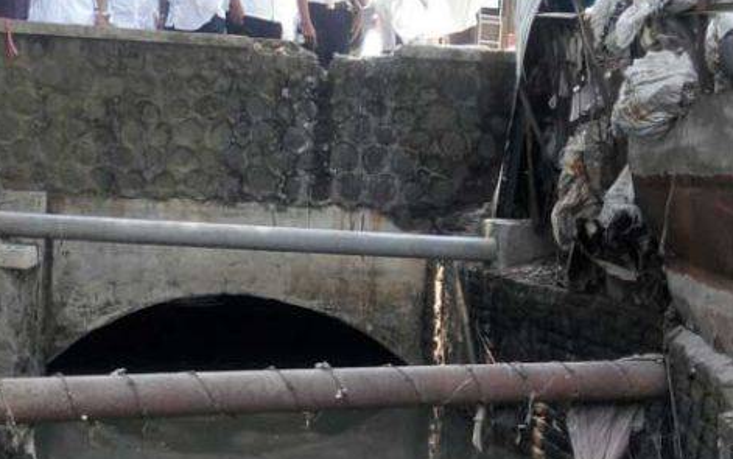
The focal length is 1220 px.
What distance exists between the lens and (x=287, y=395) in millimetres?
4744

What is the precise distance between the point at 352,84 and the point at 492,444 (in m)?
2.76

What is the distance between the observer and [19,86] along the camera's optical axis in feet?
28.1

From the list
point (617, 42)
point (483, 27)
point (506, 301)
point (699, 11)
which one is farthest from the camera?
point (483, 27)

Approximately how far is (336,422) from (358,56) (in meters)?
2.63

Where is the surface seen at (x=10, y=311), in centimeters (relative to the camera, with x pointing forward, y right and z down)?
(719, -210, 49)

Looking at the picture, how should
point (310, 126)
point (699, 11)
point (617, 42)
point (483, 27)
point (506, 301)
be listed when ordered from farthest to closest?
point (483, 27), point (310, 126), point (506, 301), point (617, 42), point (699, 11)

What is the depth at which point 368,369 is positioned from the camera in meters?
4.96

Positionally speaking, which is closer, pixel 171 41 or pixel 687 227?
pixel 687 227

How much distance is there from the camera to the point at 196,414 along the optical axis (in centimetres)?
469

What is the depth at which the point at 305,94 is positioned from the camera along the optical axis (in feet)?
28.9

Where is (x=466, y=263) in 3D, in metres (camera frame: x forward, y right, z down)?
(8.15, 0.66, 0.23)

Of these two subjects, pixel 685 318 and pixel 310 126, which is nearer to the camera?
pixel 685 318

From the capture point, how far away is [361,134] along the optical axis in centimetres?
890

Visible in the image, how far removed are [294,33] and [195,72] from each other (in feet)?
6.42

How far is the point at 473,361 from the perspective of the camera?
798 cm

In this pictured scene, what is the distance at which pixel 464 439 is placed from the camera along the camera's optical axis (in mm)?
8245

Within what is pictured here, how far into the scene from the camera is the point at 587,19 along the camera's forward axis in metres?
6.99

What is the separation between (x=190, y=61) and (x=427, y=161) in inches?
73.0

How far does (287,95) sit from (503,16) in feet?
6.48

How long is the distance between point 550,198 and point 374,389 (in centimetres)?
325

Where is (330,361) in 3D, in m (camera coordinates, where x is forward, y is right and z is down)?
(10.22, -0.30, 1.10)
